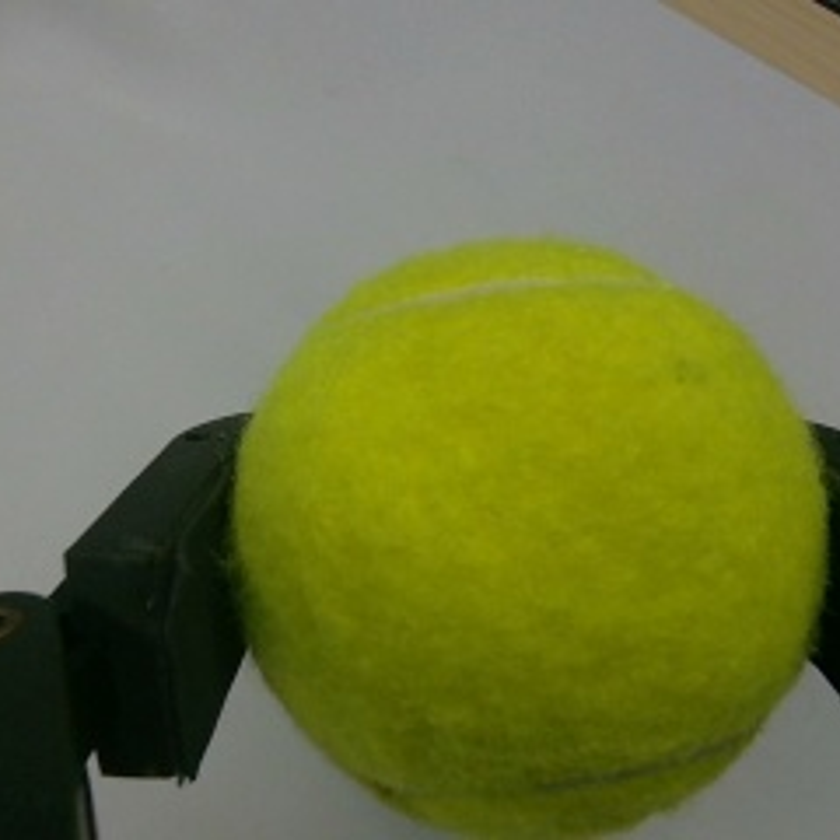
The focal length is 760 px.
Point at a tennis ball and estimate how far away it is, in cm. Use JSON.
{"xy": [526, 498], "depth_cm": 6.6}
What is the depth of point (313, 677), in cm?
7.2
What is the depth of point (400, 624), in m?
0.066
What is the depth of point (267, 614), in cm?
7.6
